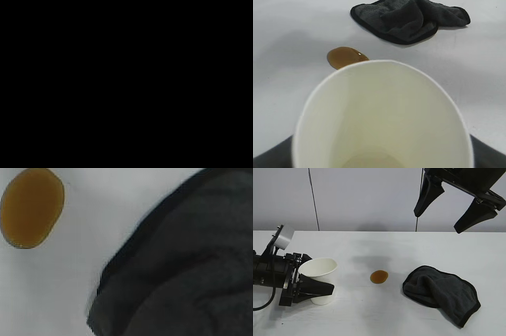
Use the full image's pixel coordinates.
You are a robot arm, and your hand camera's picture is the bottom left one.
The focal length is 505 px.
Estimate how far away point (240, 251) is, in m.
0.27
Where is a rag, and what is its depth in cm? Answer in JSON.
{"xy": [242, 307], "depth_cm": 26.6}
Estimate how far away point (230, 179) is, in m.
0.27
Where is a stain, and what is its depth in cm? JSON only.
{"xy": [32, 207], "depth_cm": 32.4}
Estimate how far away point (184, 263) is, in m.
0.28
